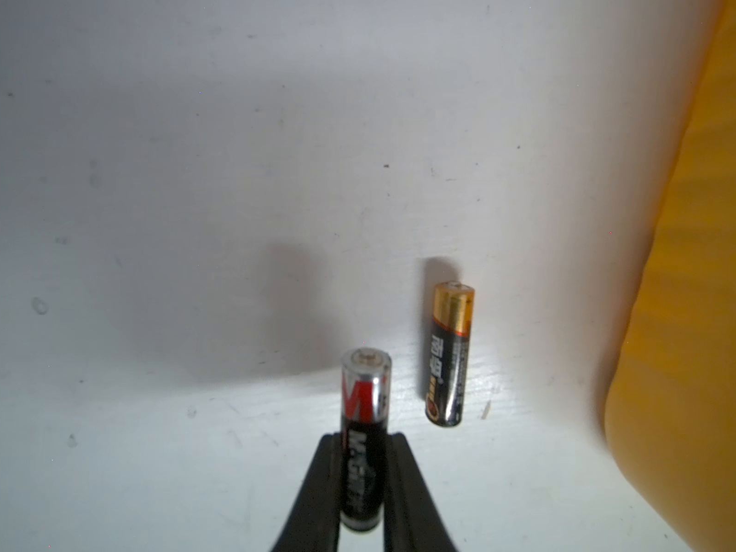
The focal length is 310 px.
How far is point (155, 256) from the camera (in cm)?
10.3
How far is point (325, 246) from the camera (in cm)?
10.8
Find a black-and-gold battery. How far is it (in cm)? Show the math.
Pixel: (450, 353)
Edge pixels: (442, 426), (455, 282)
Span in pixels = sqrt((455 - 442)^2 + (426 - 282)^2) = 145 px
Actual span ≈ 4.9 cm
Distance = focal length * actual span / span in pixels = 310 * 4.9 / 145 = 10.5 cm
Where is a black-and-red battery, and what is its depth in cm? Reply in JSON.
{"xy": [365, 406], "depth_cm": 7.8}
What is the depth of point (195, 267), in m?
0.105
